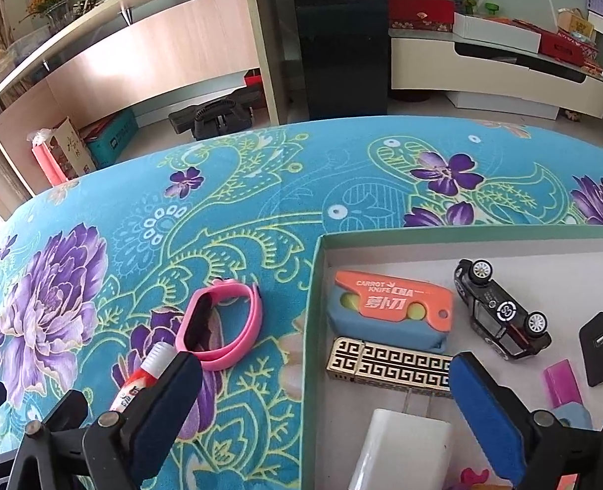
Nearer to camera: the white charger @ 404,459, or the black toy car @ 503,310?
white charger

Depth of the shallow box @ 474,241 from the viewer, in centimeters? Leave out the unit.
17.6

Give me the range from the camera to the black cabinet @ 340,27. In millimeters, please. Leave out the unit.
867

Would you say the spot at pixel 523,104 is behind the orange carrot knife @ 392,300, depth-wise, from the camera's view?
Yep

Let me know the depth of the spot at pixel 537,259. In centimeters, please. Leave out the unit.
17.3

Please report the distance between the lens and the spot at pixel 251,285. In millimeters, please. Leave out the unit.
205

